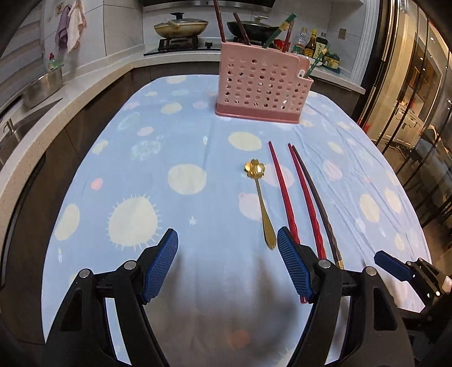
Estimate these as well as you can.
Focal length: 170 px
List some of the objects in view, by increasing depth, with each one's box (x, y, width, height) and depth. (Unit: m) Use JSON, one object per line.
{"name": "dark brown chopstick", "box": [292, 145, 52, 124], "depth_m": 0.155}
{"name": "red chopstick", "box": [288, 144, 39, 115], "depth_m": 0.159}
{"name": "red chopstick", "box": [268, 141, 32, 103], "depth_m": 0.179}
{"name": "gold flower spoon", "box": [244, 159, 32, 91], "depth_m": 0.224}
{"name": "pink plastic basket", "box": [215, 42, 98, 81], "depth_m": 0.270}
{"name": "gas stove", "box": [144, 36, 77, 20], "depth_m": 0.751}
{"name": "sauce bottle", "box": [303, 29, 14, 29], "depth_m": 0.845}

